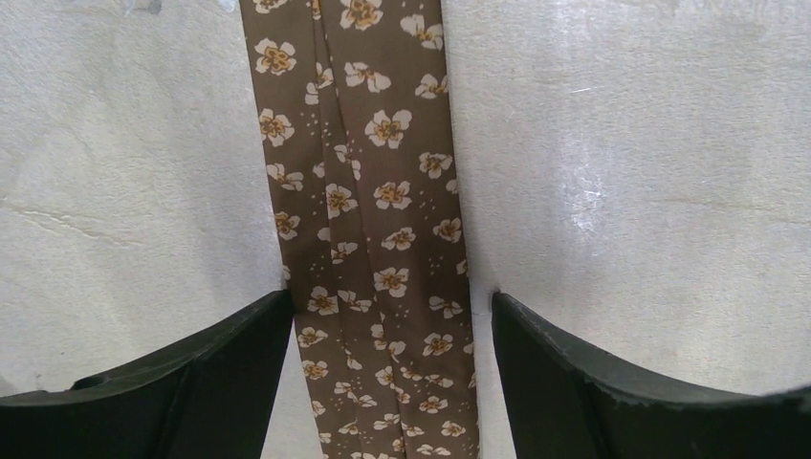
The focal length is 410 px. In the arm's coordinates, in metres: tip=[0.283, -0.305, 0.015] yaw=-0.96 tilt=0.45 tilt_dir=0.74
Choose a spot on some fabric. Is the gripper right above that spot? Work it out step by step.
Fabric: pixel (347, 56)
Where the gripper would land: (390, 299)
Offset right in the image ≈ -0.011 m
Offset up in the image ≈ 0.080 m
Image right, in the arm's axes = (cos(yaw), sin(yaw)) = (cos(-0.96), sin(-0.96)) = (0.574, -0.819)
Image up, in the arm's axes = (-sin(yaw), cos(yaw)) = (0.819, 0.574)
Move = offset right × image right + offset up × image up = -0.011 × (0.574, -0.819) + 0.080 × (0.819, 0.574) = (0.059, 0.055) m
Target = tip + move = (0.283, -0.305) + (0.059, 0.055) = (0.342, -0.250) m
Length of the move = √(0.059² + 0.055²) = 0.081 m
Lined up (within 0.02 m)? 0.081 ≥ 0.02, so no
